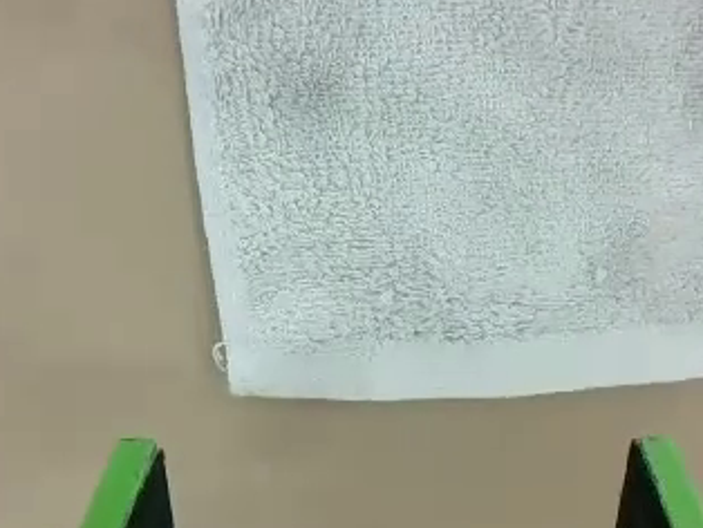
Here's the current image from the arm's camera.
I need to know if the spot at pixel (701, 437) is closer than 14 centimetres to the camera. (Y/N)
N
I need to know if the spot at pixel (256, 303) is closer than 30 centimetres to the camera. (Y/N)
Y
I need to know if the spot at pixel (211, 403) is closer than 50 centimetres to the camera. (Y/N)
Y
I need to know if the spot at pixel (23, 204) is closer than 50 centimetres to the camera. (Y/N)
Y
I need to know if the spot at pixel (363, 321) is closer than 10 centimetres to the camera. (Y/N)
N
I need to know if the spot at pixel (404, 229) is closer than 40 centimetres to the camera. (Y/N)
Y
